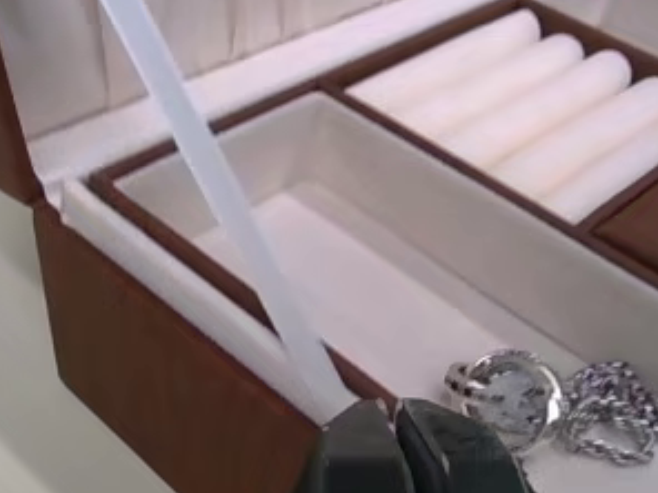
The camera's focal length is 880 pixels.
Let me know the depth of the point at (359, 196).
(1) 188 cm
(2) 91 cm
(3) 44 cm
(4) 21 cm
Answer:
4
what depth is the point at (90, 121) at
(1) 88 cm
(2) 20 cm
(3) 42 cm
Answer:
2
Which of the point at (194, 387) and the point at (470, 5) is the camera farther from?
(1) the point at (194, 387)
(2) the point at (470, 5)
Answer:
2
What is the distance between the camera and the point at (394, 340)?
(1) 18 cm
(2) 28 cm
Answer:
1
